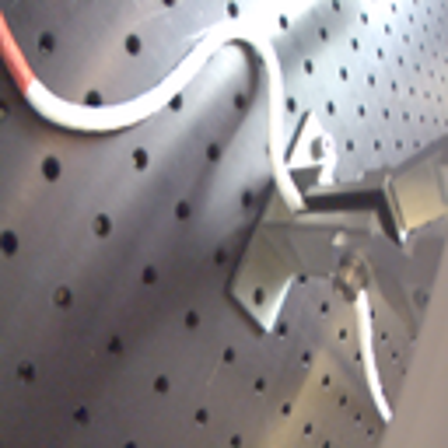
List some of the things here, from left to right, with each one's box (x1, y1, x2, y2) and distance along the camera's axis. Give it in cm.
1. white cable: [24, 21, 304, 214], 11.8 cm
2. silver metal bracket: [231, 112, 336, 332], 17.5 cm

